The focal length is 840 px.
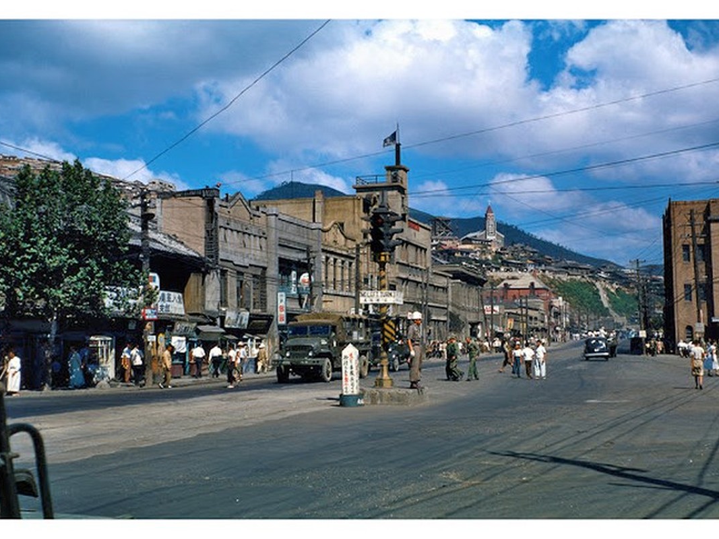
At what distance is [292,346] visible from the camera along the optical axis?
120 feet

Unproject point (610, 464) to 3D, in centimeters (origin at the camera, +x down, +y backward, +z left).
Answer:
(277, -1200, -356)

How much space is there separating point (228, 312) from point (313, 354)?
53.0ft

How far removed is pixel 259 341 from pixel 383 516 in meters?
48.3

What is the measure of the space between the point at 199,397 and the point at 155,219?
2389 centimetres

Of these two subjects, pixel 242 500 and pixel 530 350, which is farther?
pixel 530 350

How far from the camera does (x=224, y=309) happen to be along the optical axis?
51021 millimetres

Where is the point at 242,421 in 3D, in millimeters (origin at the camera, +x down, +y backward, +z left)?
(3498, -19419, 2699)

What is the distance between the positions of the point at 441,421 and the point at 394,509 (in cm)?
991

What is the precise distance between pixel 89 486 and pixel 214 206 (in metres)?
41.8

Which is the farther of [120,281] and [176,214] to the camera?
[176,214]

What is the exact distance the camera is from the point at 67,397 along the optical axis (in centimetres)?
2974

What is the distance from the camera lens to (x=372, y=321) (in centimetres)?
4338

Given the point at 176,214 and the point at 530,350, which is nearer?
the point at 530,350

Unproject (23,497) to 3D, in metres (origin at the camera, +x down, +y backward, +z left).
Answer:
(2.01, -7.43, 2.95)

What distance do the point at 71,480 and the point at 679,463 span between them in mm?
8333

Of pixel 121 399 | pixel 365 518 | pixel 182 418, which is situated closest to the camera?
pixel 365 518

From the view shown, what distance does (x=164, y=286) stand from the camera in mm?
47112

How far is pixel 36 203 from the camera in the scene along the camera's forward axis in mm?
31688

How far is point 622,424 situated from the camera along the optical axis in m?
17.7

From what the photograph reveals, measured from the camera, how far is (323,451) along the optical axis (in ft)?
44.7

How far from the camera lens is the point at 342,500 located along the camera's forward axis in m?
9.25

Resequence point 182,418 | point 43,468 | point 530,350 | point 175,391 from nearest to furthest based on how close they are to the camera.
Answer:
point 43,468 → point 182,418 → point 175,391 → point 530,350
